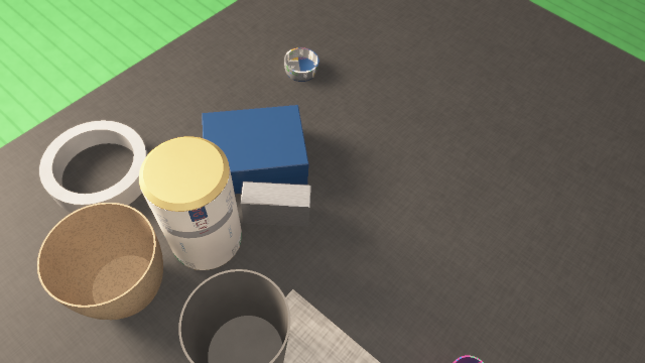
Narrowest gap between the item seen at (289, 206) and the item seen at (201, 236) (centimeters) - 0.4 centimetres
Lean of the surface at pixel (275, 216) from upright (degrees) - 0 deg
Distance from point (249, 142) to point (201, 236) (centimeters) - 12.4 centimetres
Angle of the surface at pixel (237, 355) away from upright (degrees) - 90 deg
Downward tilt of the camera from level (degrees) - 58 deg
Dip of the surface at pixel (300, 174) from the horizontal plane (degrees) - 90 deg
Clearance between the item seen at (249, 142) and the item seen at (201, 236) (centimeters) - 1.3 centimetres
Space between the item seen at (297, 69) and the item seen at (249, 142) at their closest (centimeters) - 6.9 centimetres
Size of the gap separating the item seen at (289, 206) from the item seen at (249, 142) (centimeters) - 1.2 centimetres
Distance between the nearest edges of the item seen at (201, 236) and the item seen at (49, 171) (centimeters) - 5.3 centimetres
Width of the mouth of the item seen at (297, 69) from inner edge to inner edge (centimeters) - 3.8 centimetres
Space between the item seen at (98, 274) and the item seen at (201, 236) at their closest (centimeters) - 0.5 centimetres
